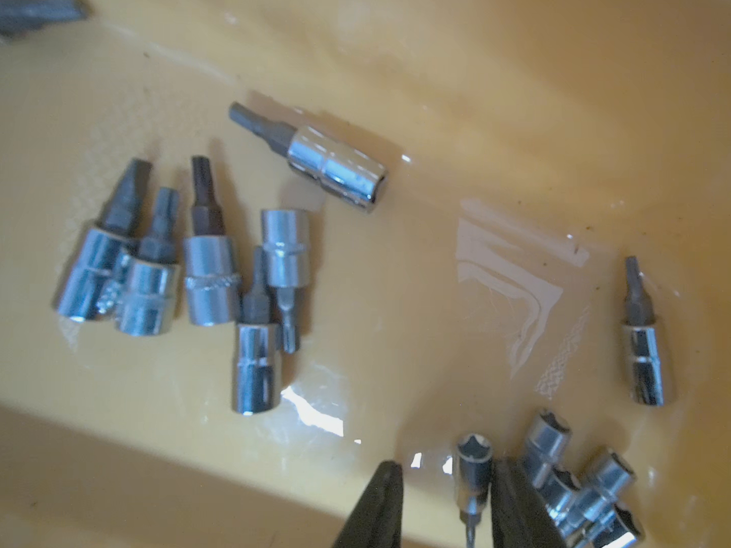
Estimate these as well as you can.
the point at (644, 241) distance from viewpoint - 8.7 cm
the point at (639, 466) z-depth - 9.8 cm
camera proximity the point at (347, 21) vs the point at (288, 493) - The point at (347, 21)
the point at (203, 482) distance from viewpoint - 11.1 cm
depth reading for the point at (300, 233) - 9.0 cm
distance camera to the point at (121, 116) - 9.4 cm
